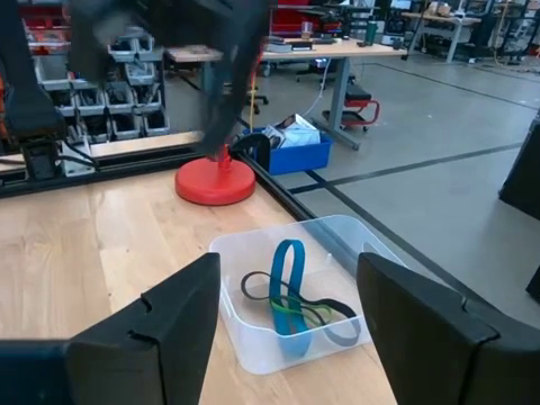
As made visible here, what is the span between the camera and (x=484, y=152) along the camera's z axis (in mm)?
3082

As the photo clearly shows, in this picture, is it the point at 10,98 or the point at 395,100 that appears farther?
the point at 395,100

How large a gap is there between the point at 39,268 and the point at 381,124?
3483 millimetres

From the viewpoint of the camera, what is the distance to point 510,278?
1.765 meters

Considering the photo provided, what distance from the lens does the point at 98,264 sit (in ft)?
1.552

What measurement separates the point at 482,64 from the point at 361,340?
6.804 metres

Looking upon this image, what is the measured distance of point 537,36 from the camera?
5821 millimetres

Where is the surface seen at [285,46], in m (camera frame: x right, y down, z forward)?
(0.102, -1.081, 2.525)

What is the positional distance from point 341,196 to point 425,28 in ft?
16.542

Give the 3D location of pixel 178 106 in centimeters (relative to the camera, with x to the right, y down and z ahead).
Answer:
(-88.2, -92.2, 344.2)

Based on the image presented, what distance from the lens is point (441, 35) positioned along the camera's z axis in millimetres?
5948

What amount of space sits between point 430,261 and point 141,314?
196.6 cm

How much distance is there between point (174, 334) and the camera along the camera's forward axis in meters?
0.064

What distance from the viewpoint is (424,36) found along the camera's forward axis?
241.81 inches

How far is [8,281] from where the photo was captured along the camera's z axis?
1.427 ft

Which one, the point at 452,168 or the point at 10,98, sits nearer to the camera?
the point at 10,98

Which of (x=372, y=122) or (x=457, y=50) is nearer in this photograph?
(x=372, y=122)
